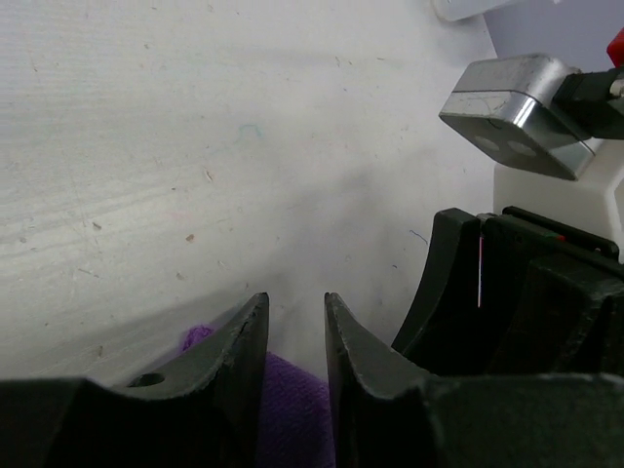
[INFO] fingertip-to-small soft purple towel at (295, 439) distance: 5 cm
